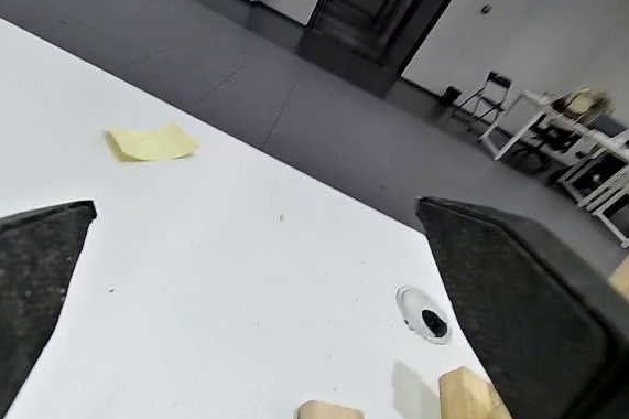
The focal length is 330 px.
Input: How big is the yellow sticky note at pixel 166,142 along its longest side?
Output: 3.3 in
